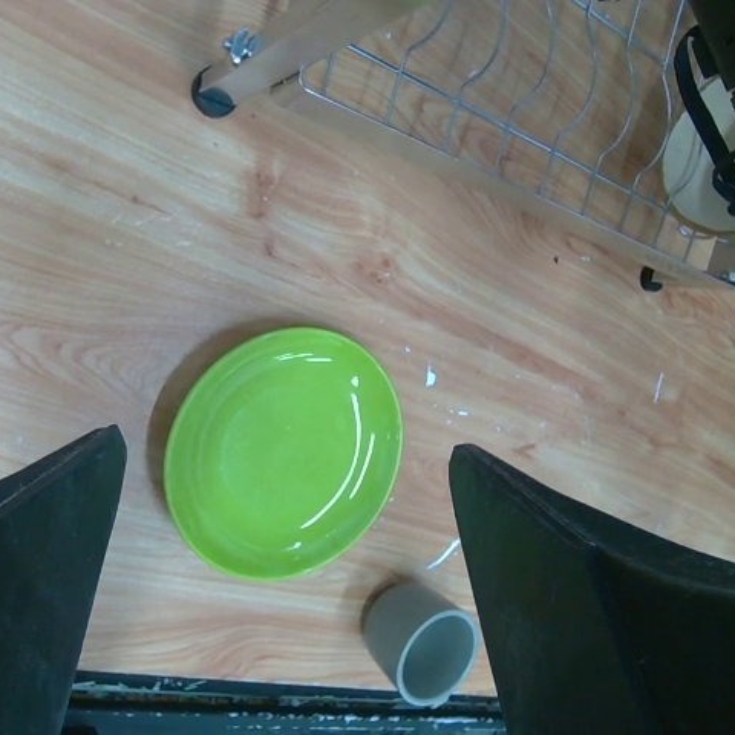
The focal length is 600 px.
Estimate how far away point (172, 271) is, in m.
0.310
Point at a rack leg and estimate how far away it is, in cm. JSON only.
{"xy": [313, 29], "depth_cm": 20.5}
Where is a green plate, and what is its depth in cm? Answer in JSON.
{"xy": [285, 440], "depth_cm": 35.2}
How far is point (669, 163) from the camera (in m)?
0.403
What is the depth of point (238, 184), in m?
0.316
